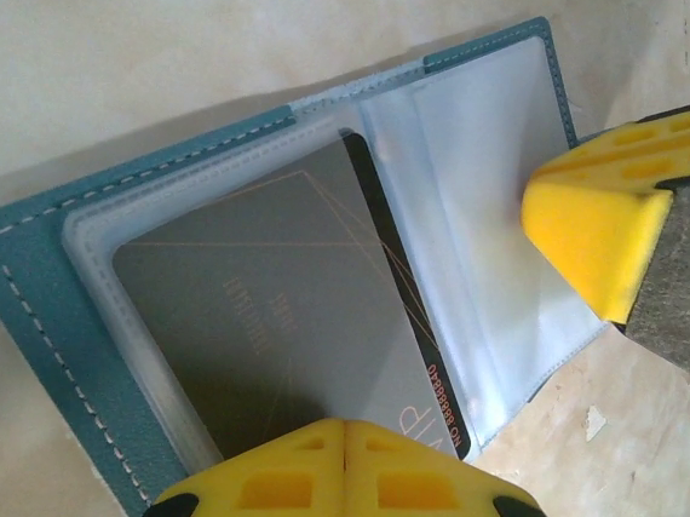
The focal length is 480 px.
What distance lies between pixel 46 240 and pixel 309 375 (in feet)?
0.166

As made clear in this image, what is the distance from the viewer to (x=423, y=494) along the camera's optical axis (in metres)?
0.072

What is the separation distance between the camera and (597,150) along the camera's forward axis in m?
0.128

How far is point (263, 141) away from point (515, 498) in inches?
2.79

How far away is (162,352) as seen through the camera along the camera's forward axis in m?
0.076

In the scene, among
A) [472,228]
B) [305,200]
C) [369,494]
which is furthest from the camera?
[472,228]

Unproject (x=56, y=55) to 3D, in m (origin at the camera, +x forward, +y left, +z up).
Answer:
(0.074, 0.045, 0.032)

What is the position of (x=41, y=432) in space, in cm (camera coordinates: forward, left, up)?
(7.3, 4.8, -2.7)

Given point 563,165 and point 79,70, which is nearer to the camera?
point 79,70

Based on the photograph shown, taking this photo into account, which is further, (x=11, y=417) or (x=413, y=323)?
(x=413, y=323)

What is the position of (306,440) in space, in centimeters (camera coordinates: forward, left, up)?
(8.1, 0.7, -3.1)

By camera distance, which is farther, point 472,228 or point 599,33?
point 599,33

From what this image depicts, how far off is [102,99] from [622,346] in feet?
0.646

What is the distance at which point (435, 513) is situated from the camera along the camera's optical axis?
0.060 meters

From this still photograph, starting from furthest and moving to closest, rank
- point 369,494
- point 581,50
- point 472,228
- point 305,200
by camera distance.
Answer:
point 581,50 > point 472,228 > point 305,200 > point 369,494

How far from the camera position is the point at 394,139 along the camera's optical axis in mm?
108

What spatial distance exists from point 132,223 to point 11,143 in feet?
0.069

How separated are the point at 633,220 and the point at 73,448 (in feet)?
0.375

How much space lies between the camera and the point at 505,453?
0.143 meters

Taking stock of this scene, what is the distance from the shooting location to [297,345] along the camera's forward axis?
0.091m

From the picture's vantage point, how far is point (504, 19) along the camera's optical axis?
14.3 cm

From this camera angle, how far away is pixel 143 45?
82 mm

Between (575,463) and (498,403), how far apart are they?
0.208 ft
